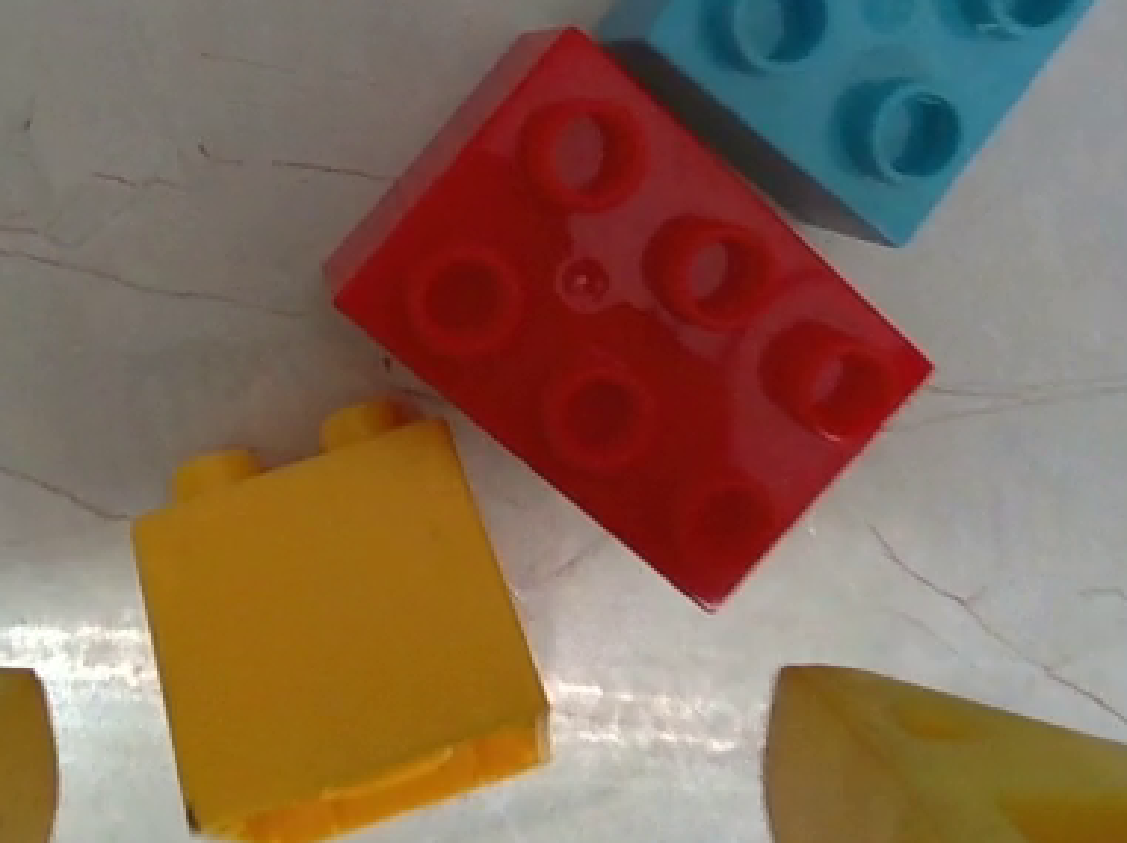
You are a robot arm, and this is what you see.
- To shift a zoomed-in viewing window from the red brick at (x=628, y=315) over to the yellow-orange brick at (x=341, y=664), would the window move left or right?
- left
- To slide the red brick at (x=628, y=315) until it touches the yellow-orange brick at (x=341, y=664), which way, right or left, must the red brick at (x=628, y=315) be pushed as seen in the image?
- left
